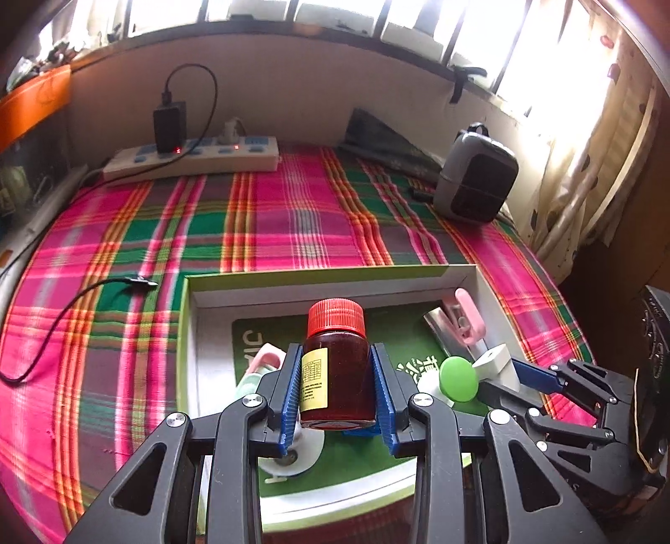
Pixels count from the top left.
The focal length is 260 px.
Prompt: Give me the range from the camera to the tray seen at (268, 331). In centimetres, please.
Response: 17.1

Prompt: whether the spot at (457, 223) is farther from the viewer than the red-capped bottle seen at (337, 364)
Yes or no?
Response: yes

Prompt: The yellow label seen at (315, 379) vs the spot at (258, 438), which is nearer the lens?
Response: spot at (258, 438)

Prompt: Say whether the spot at (350, 130) sits closer to the lens than the spot at (300, 380) does. Yes or no?
Response: no

Prompt: From the camera's point of view, is the spot at (522, 195) or the spot at (194, 150) farther away?
Response: spot at (522, 195)

Prompt: Can you tell if the spot at (526, 208) is more than 96 cm away from the camera? Yes or no?
Response: no

